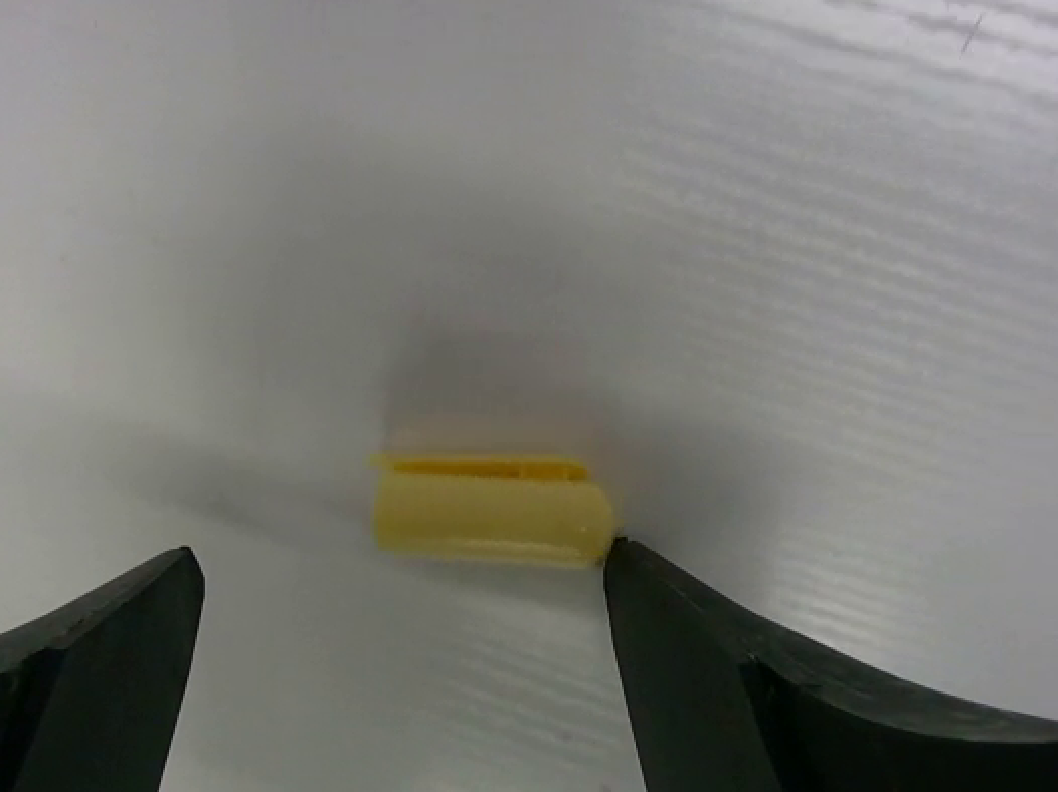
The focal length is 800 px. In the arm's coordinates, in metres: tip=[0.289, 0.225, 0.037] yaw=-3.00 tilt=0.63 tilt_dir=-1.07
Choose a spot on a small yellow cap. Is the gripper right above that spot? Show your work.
Small yellow cap: at (491, 517)
Going straight down, the gripper lands at: (402, 562)
Gap right in the image ≈ 0.017 m
Gap up in the image ≈ 0.011 m
Image right, in the arm's axes = (cos(yaw), sin(yaw)) = (cos(-3.00), sin(-3.00)) = (-0.990, -0.141)
Image up, in the arm's axes = (-sin(yaw), cos(yaw)) = (0.141, -0.990)
Move = gap right × image right + gap up × image up = 0.017 × (-0.990, -0.141) + 0.011 × (0.141, -0.990) = (-0.015, -0.013) m
New position = tip + move = (0.289, 0.225) + (-0.015, -0.013) = (0.274, 0.212) m
Length of the move = √((-0.015)² + (-0.013)²) = 0.01985 m
Lined up (within 0.02 m)? 0.01985 < 0.02, so yes
